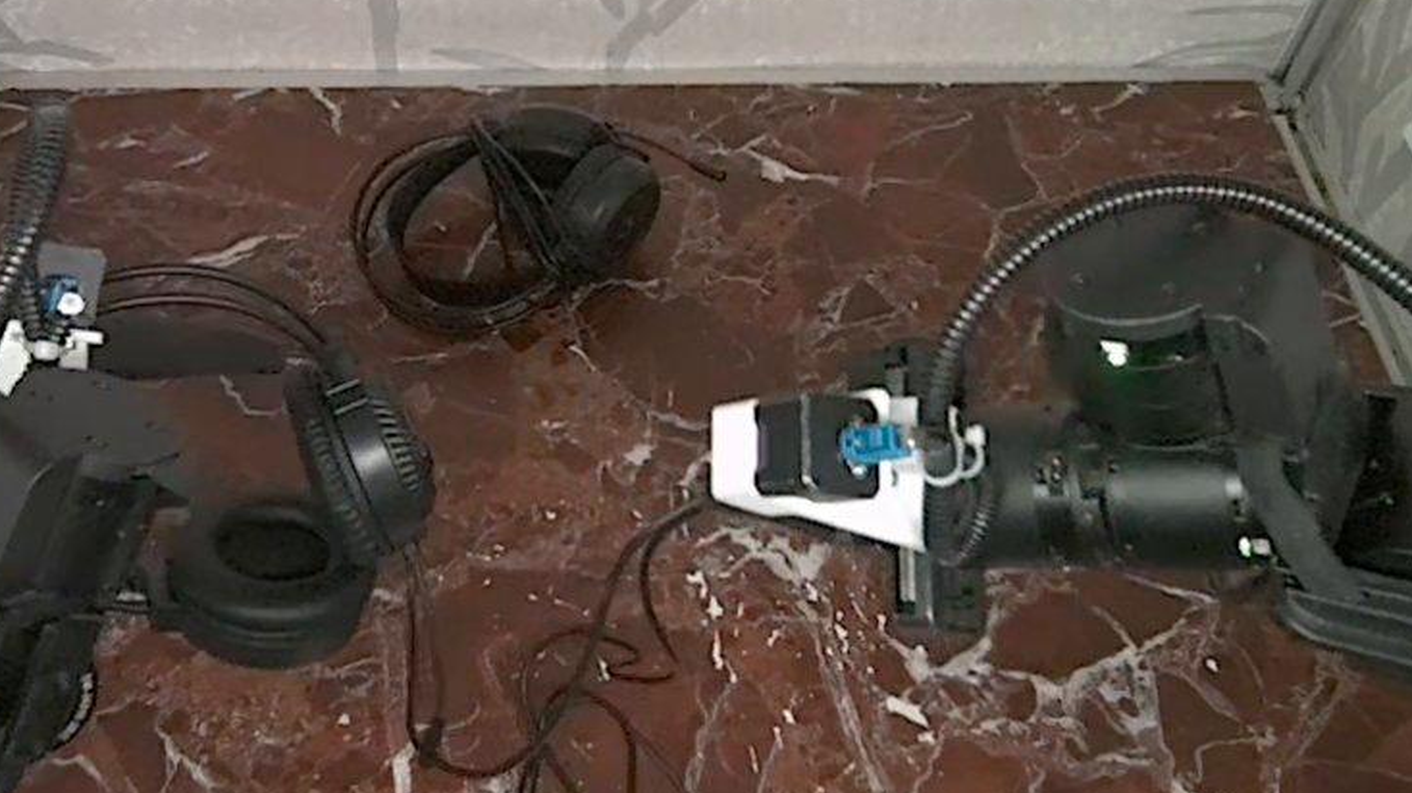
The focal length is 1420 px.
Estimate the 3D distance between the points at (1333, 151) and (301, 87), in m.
0.907
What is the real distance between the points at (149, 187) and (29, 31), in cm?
20.2
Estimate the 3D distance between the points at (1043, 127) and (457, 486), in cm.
59.3
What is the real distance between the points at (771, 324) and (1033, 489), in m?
0.609
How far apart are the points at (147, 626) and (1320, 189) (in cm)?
103.1
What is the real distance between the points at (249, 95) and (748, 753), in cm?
68.1
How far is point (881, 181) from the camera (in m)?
1.171
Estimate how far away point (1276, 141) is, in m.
1.226
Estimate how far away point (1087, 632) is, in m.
0.926
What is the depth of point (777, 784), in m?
0.863
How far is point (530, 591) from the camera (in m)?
0.938
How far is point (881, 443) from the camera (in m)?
0.416
